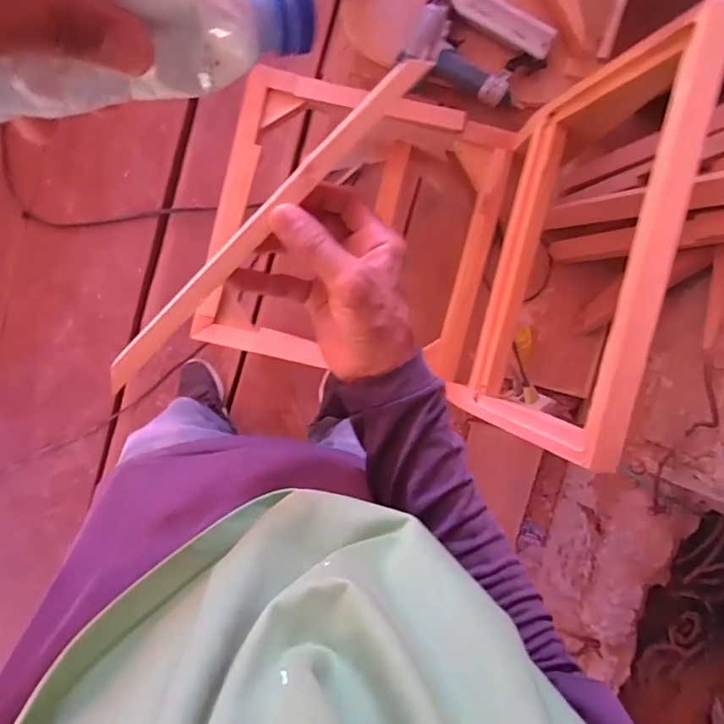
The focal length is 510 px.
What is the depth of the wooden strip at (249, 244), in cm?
32.6
